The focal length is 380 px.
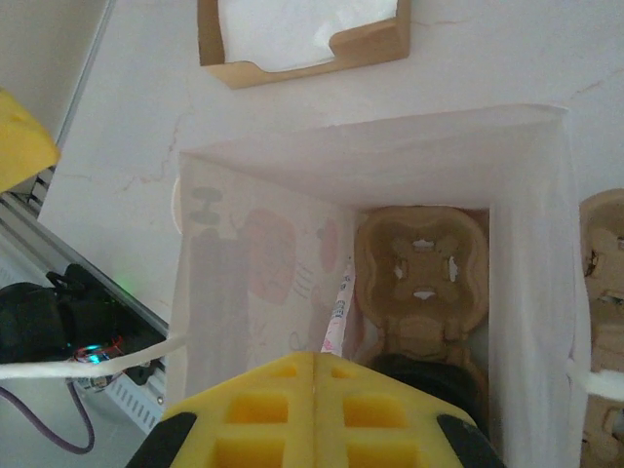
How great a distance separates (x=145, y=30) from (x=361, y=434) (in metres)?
0.591

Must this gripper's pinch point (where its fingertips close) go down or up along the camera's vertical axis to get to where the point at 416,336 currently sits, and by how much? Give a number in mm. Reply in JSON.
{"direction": "down", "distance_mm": 51}

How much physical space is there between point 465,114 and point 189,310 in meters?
0.105

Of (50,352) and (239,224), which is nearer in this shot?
(239,224)

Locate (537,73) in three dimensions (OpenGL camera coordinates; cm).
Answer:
(19.3, 13.6, -32.2)

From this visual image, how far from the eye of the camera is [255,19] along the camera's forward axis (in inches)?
16.19

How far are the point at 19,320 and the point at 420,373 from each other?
382 millimetres

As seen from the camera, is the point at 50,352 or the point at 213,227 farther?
the point at 50,352

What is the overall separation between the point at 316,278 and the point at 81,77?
53.3 cm

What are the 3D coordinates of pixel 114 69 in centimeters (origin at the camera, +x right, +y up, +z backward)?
(-27.3, 23.0, -53.1)

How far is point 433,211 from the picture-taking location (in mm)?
301

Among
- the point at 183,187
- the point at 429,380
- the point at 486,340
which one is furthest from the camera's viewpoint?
the point at 486,340

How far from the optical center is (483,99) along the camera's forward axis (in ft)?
1.111

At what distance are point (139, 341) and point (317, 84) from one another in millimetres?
371

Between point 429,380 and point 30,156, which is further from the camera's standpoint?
point 429,380

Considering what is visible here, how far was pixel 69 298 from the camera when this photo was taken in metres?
0.475

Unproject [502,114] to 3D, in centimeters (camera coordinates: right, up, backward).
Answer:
(4.7, 2.9, -9.3)

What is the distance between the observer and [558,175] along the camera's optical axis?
0.302 feet

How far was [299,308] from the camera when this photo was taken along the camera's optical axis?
22.5 centimetres

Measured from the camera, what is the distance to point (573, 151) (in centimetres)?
30.9

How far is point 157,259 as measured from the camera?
48.0cm

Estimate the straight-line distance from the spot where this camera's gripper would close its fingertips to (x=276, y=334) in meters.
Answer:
0.108

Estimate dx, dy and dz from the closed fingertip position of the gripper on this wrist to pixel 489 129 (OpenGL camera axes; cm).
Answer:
(4.6, 6.1, -0.7)

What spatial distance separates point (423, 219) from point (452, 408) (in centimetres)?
25.4

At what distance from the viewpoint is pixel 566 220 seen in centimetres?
8.9

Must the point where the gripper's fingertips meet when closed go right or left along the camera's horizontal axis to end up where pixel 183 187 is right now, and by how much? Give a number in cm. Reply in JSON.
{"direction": "left", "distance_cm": 4.3}

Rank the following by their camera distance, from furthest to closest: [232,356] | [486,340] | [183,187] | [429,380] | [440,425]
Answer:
[486,340], [429,380], [232,356], [183,187], [440,425]
